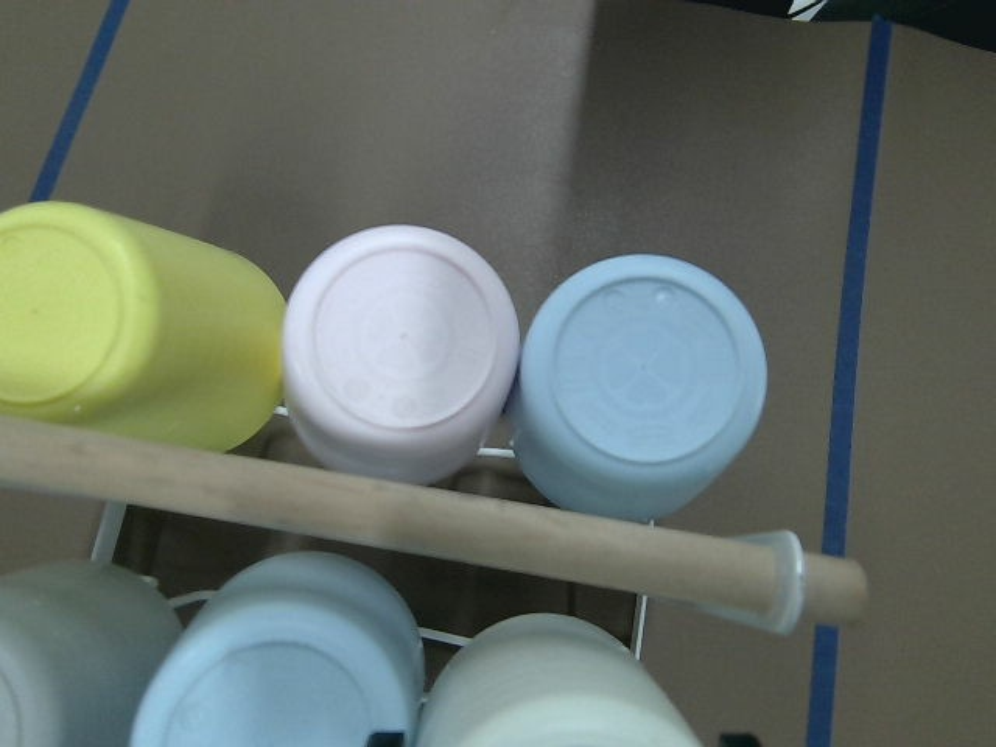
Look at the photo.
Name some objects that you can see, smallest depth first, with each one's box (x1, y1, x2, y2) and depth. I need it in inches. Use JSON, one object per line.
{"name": "wooden rod", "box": [0, 417, 867, 624], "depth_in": 5.7}
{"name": "white plastic cup", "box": [416, 613, 700, 747], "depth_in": 6.0}
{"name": "white plastic cup", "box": [131, 552, 425, 747], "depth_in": 6.1}
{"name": "light blue plastic cup", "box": [509, 255, 767, 521], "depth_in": 6.6}
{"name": "white plastic cup", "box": [0, 562, 181, 747], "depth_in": 6.7}
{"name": "white plastic cup", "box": [283, 226, 520, 484], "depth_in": 6.8}
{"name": "yellow plastic cup", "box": [0, 202, 285, 451], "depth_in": 6.9}
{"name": "white wire rack", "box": [92, 406, 649, 660], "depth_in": 12.3}

